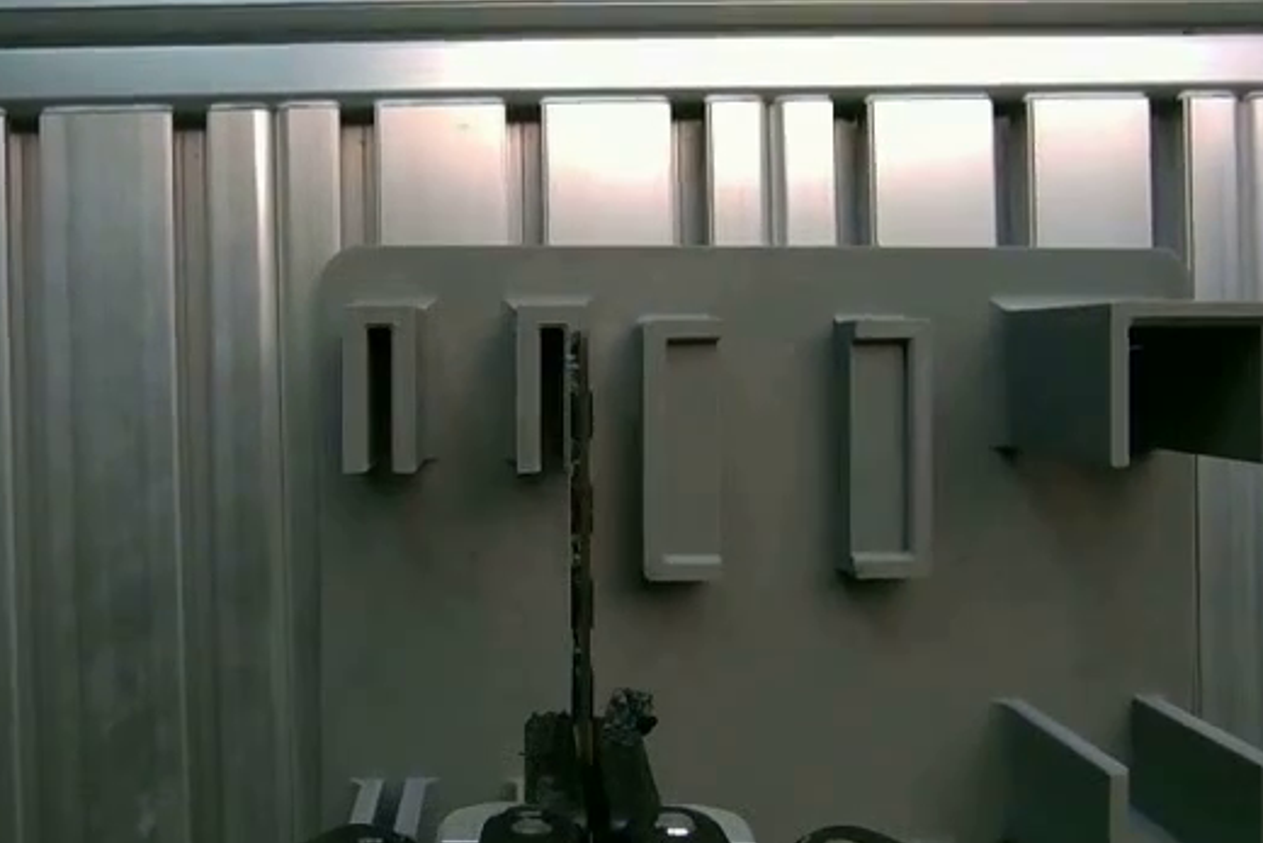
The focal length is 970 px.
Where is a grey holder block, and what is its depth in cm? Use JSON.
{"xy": [880, 351], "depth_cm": 21.6}
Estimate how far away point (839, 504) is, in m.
0.222
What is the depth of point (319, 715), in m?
0.226
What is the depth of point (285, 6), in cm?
22.6
